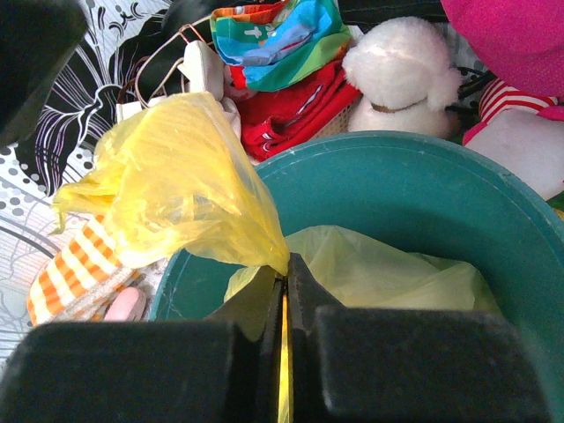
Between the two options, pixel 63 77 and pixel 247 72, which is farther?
pixel 63 77

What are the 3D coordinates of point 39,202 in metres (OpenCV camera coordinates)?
(-0.449, -0.026, 0.623)

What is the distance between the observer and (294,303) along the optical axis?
90 millimetres

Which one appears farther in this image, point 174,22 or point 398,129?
point 174,22

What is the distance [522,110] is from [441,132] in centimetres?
10.8

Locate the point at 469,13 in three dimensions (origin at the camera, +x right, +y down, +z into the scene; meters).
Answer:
(0.152, -0.166, 0.277)

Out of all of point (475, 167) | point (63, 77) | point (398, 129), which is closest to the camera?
point (475, 167)

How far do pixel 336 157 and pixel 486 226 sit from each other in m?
0.110

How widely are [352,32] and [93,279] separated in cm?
61.5

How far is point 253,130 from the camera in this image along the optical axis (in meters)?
0.514

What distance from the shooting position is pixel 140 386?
0.031m

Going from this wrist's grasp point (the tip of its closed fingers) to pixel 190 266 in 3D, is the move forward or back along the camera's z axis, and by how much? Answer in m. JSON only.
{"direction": "forward", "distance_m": 0.109}

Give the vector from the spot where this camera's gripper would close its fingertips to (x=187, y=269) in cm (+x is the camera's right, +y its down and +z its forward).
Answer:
(-7.2, 2.1, 10.7)

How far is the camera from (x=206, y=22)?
0.539 metres

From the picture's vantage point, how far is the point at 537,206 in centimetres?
17.0

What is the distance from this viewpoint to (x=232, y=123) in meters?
0.510

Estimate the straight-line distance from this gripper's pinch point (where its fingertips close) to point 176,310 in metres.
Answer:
0.131

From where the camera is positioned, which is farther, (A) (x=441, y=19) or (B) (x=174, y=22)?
(B) (x=174, y=22)

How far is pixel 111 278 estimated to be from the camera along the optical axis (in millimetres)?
596

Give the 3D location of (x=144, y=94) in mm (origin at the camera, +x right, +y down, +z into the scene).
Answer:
(-231, -202, 564)

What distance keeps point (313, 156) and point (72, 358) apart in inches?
9.50

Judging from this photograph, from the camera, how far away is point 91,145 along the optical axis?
0.650 metres

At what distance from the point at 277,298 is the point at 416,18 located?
0.432 metres

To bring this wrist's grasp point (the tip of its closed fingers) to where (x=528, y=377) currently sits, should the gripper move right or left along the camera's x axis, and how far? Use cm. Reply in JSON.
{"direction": "right", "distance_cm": 2.3}

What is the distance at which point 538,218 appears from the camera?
0.559 ft

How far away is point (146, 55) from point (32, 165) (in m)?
0.292

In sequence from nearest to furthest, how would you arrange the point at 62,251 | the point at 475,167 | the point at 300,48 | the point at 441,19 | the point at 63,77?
the point at 475,167
the point at 441,19
the point at 300,48
the point at 63,77
the point at 62,251
